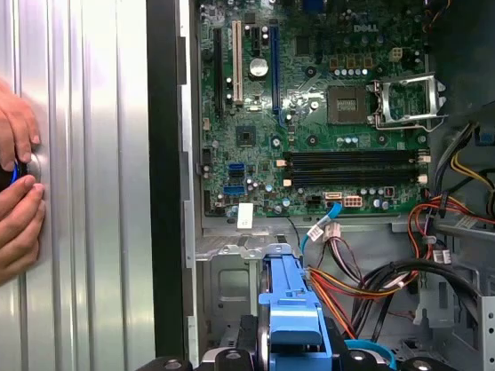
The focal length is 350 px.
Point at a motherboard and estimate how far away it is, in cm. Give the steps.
Location: (294, 146)
Endpoints: (313, 1), (315, 214)
Span in the image = √((315 - 313)² + (214 - 1)²) = 213 px
Real span ≈ 22.7 cm
Depth = focal length · real span / span in the image = 350 · 22.7 / 213 = 37.3 cm
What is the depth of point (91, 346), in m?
0.40
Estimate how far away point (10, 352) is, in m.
0.40
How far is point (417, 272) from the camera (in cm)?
34.2
